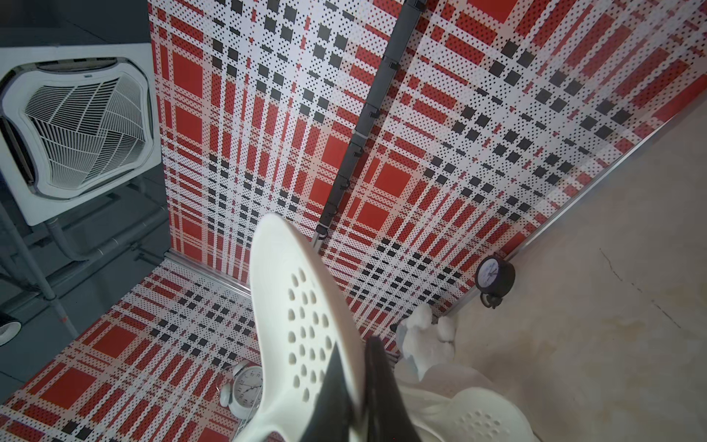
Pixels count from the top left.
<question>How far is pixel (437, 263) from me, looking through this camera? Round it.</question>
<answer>~73 centimetres</answer>
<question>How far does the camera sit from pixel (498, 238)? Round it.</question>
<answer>~64 centimetres</answer>
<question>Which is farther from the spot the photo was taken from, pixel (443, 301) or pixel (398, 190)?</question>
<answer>pixel (443, 301)</answer>
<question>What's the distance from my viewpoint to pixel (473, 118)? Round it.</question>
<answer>~50 centimetres</answer>
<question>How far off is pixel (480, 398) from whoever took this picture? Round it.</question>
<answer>~35 centimetres</answer>
